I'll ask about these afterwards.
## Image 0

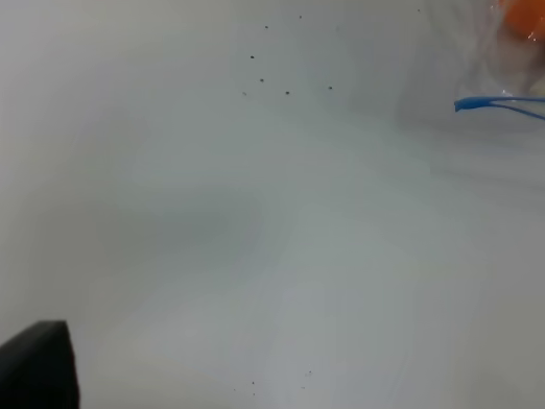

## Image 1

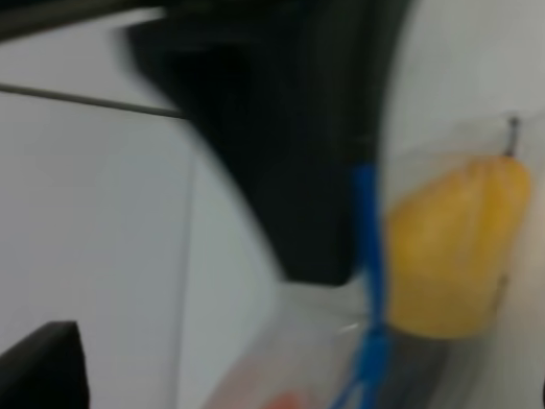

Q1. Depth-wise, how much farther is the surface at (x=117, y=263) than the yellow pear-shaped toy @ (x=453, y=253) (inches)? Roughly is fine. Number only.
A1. 13

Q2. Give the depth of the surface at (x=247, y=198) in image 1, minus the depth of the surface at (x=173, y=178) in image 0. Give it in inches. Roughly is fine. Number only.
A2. -9

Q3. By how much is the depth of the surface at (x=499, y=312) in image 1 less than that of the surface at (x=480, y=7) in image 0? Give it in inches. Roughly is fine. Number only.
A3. 6

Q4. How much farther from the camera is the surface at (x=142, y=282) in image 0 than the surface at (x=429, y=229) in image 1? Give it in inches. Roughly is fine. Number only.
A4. 5

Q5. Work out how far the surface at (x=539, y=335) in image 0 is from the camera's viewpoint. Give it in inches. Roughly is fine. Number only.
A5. 13

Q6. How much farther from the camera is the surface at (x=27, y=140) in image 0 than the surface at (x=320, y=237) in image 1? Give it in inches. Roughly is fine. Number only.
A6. 10

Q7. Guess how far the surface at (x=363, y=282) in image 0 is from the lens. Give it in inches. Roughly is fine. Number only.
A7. 13

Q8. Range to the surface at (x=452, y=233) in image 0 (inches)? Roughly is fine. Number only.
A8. 14

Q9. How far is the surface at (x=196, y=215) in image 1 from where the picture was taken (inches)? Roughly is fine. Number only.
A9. 20

